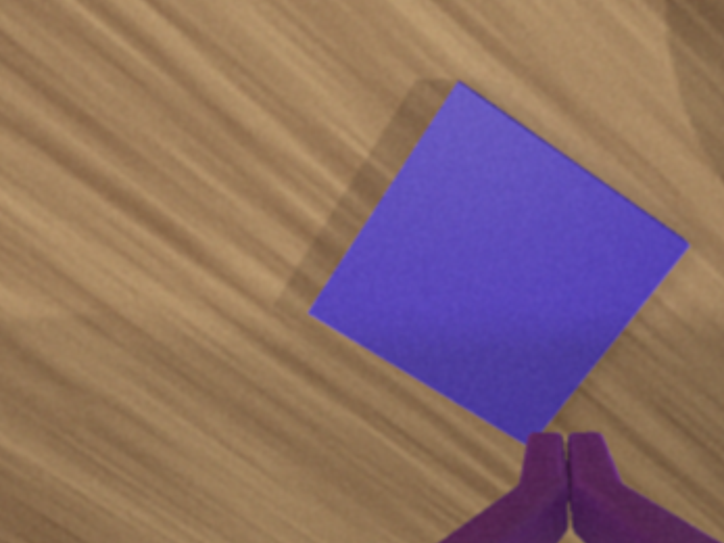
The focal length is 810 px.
Q: Let me know the depth of pixel column 203, row 289.
A: approximately 0.247 meters
Q: which of the tile at pixel column 497, row 268 and pixel column 132, row 527 does the camera see from farther away
A: pixel column 132, row 527
Q: Is the separation between pixel column 470, row 174 and the camera under 0.41 meters?
A: yes
Q: Quick one: pixel column 374, row 468 nearer the lens than pixel column 455, row 46?
A: no
Q: From this vantage point, how far off is pixel column 668, row 130?
A: approximately 0.212 meters
Q: What is the direct line distance between pixel column 374, row 468 and the tile at pixel column 497, row 268?
A: approximately 0.079 meters
